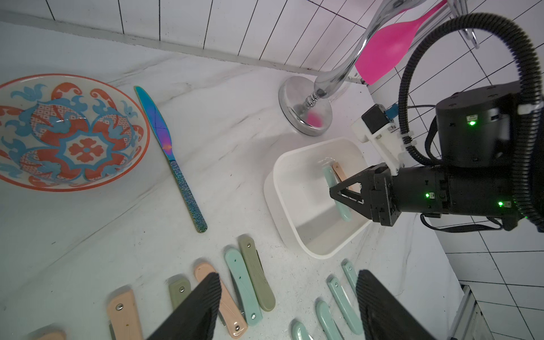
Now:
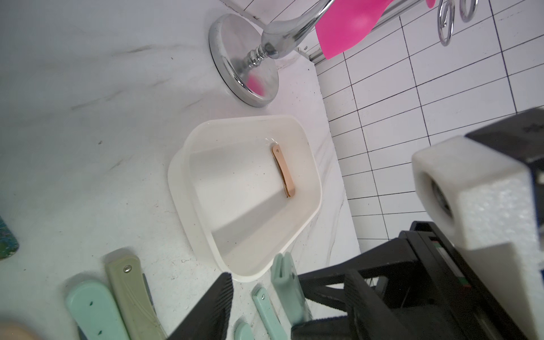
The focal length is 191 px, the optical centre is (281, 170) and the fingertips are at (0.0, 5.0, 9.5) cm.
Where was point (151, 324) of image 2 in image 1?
[263, 280]
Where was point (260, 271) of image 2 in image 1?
[330, 252]
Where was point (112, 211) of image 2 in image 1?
[239, 212]
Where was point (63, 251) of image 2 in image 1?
[221, 232]
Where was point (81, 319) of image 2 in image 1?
[231, 268]
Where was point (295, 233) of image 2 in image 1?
[358, 229]
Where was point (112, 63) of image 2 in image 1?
[231, 131]
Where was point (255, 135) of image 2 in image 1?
[317, 157]
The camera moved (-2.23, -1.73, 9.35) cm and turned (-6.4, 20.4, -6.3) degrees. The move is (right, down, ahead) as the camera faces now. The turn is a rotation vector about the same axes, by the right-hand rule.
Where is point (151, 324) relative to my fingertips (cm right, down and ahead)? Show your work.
Match in image 1: (263, 280)
Lens distortion: small
Corrected for the turn = (263, 280) rotated by (6.4, -20.4, 6.3) degrees = (180, 257)
Shift in y = 257 - 324 = -67 px
Pixels from centre = 257 - 170 = 87 px
Depth = (focal length × move down - pixels from centre × move ahead) / shift = (191 × (-1.73) - 87 × 9.35) / (-67) = (-330.43 - 813.45) / (-67) = -1143.88 / (-67) = 17.1 cm
Right of the camera ≈ -11.7 cm
Down from the camera ≈ 12.9 cm
Offset = (right, down, depth) - fingertips = (-11.7, 12.9, 17.1) - (0.0, 5.0, 9.5) = (-11.7, 7.9, 7.6) cm
Between the fingers? no
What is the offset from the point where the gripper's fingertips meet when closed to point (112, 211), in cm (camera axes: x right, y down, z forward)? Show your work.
Match in image 1: (239, 212)
Lens distortion: small
Corrected for the turn = (239, 212) rotated by (6.4, -20.4, 6.3) degrees = (156, 185)
Shift in x = 156 - 112 = 44 px
Pixels from centre = 156 - 281 = -125 px
Depth = (focal length × move right - pixels from centre × move ahead) / shift = (191 × (-2.23) - (-125) × 9.35) / 44 = (-425.93 - (-1168.75)) / 44 = 742.82 / 44 = 16.9 cm
Right of the camera ≈ -15.0 cm
Down from the camera ≈ 3.4 cm
Offset = (right, down, depth) - fingertips = (-15.0, 3.4, 16.9) - (0.0, 5.0, 9.5) = (-15.0, -1.6, 7.4) cm
Between the fingers? no
